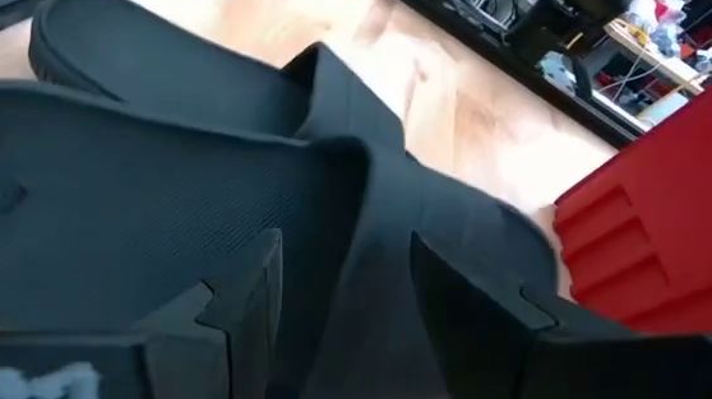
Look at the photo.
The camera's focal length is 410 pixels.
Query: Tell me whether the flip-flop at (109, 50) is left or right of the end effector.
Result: left
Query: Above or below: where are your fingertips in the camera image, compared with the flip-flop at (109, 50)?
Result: below
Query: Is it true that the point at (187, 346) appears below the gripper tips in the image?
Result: yes
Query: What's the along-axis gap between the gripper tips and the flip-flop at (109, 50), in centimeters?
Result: 11.7
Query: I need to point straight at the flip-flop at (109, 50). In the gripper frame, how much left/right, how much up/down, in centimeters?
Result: left by 10.9, up by 4.2
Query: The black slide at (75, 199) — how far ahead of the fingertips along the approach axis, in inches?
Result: 0.9
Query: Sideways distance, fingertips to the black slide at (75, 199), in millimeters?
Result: left by 84
